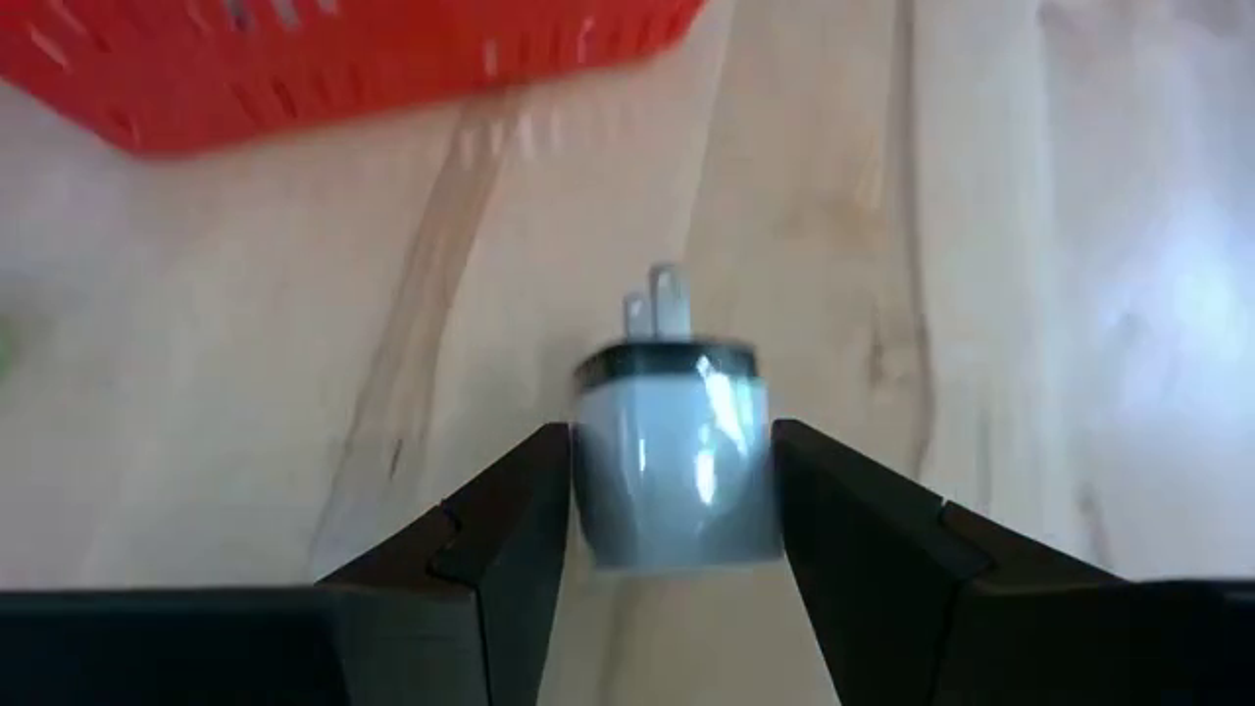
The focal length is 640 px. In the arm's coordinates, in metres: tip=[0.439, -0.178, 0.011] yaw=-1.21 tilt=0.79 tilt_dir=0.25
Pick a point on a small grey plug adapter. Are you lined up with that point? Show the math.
Small grey plug adapter: pixel (671, 465)
Spot straight below the gripper: (689, 460)
Offset right in the image ≈ -0.005 m
Offset up in the image ≈ -0.004 m
Image right, in the arm's axes = (cos(yaw), sin(yaw)) = (cos(-1.21), sin(-1.21)) = (0.353, -0.936)
Image up, in the arm's axes = (-sin(yaw), cos(yaw)) = (0.936, 0.353)
Move = offset right · image right + offset up · image up = -0.005 · (0.353, -0.936) + (-0.004) · (0.936, 0.353) = (-0.006, 0.003) m
New position = tip + move = (0.439, -0.178) + (-0.006, 0.003) = (0.433, -0.175) m
Length of the move = √((-0.006)² + 0.003²) = 0.007 m
Lined up (within 0.02 m)? 0.007 < 0.02, so yes
